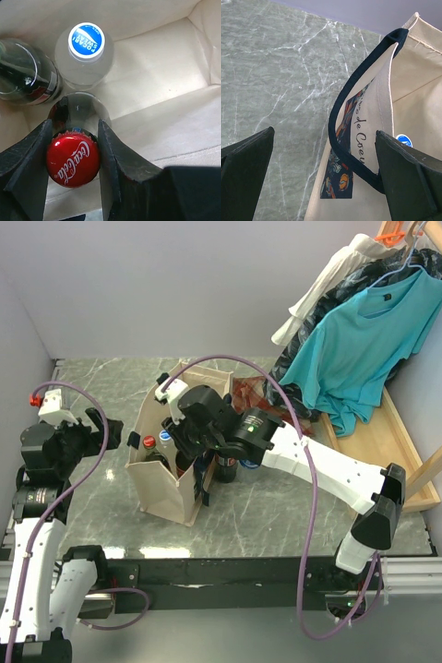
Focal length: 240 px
### Based on this photo, what's the distance between the blue cap at 86,42 and the surface at 122,164 in cm? Answer in a sentence.
The straight-line distance between the blue cap at 86,42 and the surface at 122,164 is 12.9 cm.

### Which is the far one, the surface at 158,75 or the blue cap at 86,42? Answer in a sentence.
Of the surface at 158,75 and the blue cap at 86,42, the camera is farther from the surface at 158,75.

### In this image, is the surface at 48,127 over 6 cm away from the camera?
yes

### Is the surface at 45,134 nearer than 18 cm to the camera or not?
yes

### Depth reading at the surface at 98,59 in cm? Answer in a sentence.
Seen from the camera, the surface at 98,59 lies at a depth of 21.5 cm.

### If I'm looking through this camera, how far away is the surface at 48,137 in cm? Answer in a sentence.
From where the picture was taken, the surface at 48,137 is about 12.3 cm away.

### For the surface at 18,7 and the surface at 122,164, whose distance to the camera is larger? Answer in a sentence.
Depth comparison of the surface at 18,7 and the surface at 122,164: the farther is the surface at 18,7.

### What is the true 3D distance from the surface at 18,7 to the surface at 48,137 in cm? Answer in a sentence.
Measured point to point, the surface at 18,7 and the surface at 48,137 are 11.3 cm apart.

